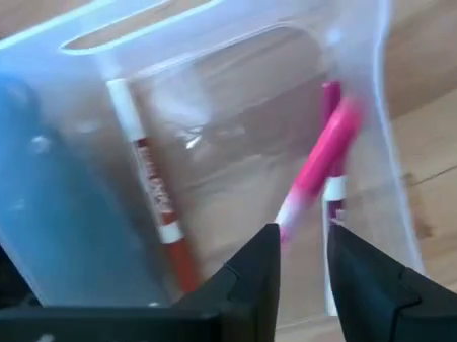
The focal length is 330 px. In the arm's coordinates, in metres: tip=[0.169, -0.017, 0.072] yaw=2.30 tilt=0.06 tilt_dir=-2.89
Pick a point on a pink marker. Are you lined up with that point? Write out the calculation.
Pink marker: pixel (318, 166)
Spot straight below the gripper: (293, 179)
Gap right in the picture ≈ 0.010 m
Gap up in the picture ≈ 0.014 m
Picture right, in the arm's axes = (cos(yaw), sin(yaw)) = (cos(2.30), sin(2.30)) = (-0.666, 0.746)
Picture up, in the arm's axes = (-sin(yaw), cos(yaw)) = (-0.746, -0.666)
Move = gap right × picture right + gap up × picture up = 0.010 × (-0.666, 0.746) + 0.014 × (-0.746, -0.666) = (-0.017, -0.002) m
Target = tip + move = (0.169, -0.017) + (-0.017, -0.002) = (0.152, -0.019) m
Distance to move = √((-0.017)² + (-0.002)²) = 0.017 m
Lined up (within 0.02 m)? 0.017 < 0.02, so yes
